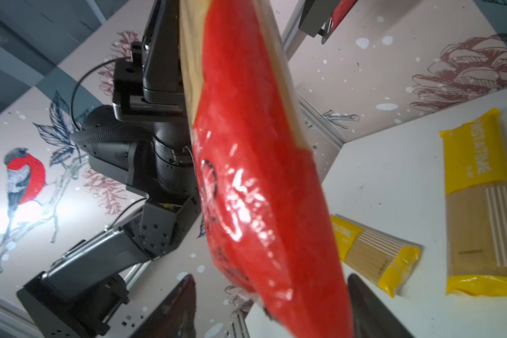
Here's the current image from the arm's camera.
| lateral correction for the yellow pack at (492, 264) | Right. |
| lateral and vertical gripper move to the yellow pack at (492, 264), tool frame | Right 10.2 in / down 4.7 in. |
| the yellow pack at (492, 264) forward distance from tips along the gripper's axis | 4.1 in. |
